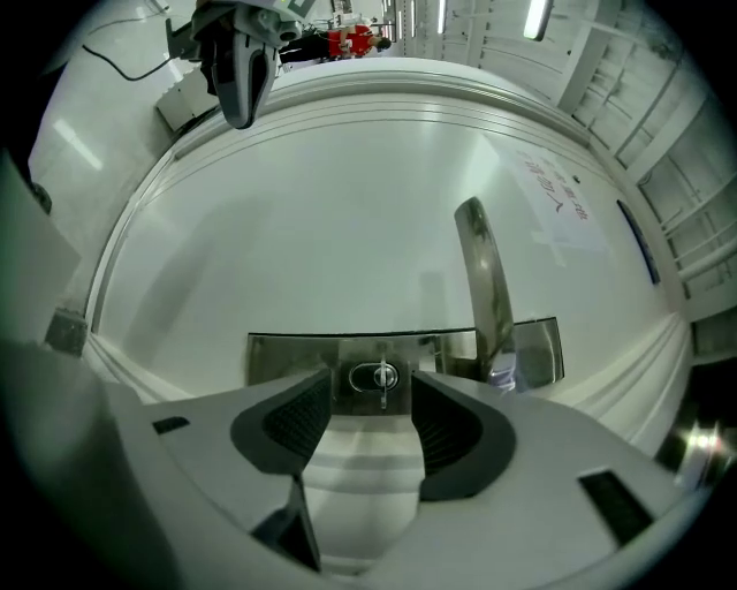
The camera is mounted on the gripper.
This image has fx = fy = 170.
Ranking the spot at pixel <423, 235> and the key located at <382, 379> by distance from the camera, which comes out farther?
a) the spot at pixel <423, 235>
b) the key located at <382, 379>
a)
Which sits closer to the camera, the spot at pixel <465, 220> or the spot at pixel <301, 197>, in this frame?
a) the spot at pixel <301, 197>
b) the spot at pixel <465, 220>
b)
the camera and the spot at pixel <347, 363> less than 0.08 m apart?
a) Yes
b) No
b)
